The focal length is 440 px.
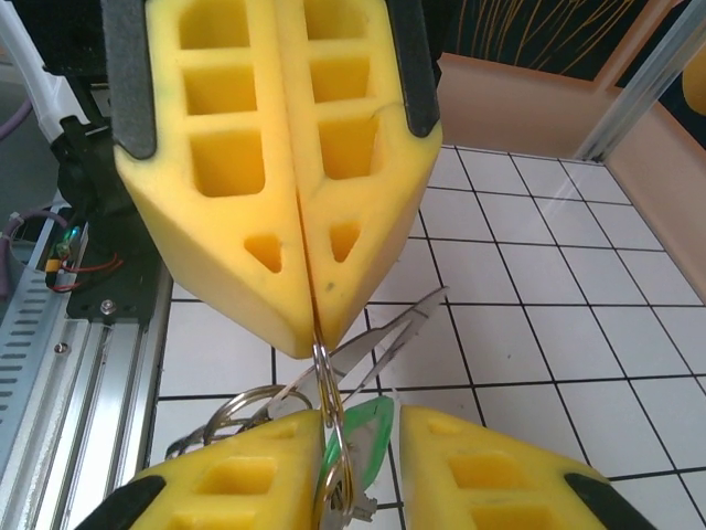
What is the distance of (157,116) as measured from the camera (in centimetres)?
6.5

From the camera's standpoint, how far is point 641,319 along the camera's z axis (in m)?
0.560

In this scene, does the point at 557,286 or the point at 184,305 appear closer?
the point at 184,305

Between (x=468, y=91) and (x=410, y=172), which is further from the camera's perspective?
(x=468, y=91)

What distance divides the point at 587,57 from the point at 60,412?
84.1 cm

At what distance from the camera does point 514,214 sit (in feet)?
2.083

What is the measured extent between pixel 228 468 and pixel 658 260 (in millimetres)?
750

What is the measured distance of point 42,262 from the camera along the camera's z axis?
419mm

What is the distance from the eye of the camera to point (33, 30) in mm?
95

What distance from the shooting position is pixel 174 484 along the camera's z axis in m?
0.063

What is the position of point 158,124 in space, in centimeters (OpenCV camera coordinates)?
(-2.9, -2.2, 6.5)

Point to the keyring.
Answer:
[322, 374]

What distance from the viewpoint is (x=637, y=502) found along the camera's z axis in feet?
1.335

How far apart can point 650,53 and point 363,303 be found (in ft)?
2.845

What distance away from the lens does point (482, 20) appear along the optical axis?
63.0 cm

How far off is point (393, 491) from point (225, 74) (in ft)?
1.219

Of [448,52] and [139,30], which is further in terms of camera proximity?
[448,52]

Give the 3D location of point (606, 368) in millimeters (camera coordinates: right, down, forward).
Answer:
(292, 113, 498)
